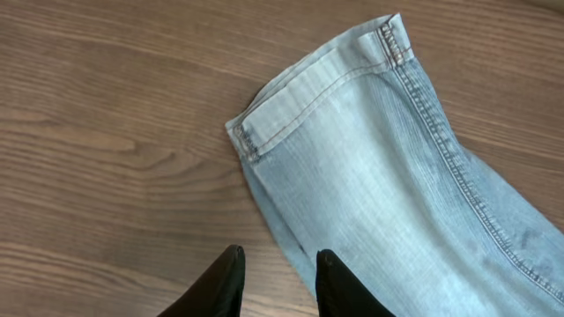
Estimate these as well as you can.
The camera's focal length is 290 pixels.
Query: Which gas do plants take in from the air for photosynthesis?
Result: Carbon dioxide
Query: Which is closer to where the photo was taken from, the spot at 204,296 or the spot at 426,187?
Result: spot at 204,296
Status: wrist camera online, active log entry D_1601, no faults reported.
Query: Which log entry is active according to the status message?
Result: D_1601
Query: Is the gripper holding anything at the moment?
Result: No, its black fingers are open with nothing held between them.
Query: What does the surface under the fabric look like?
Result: It is brown with a streaky wood grain running across it.
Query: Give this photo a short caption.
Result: Gripper above folded clothing on a table
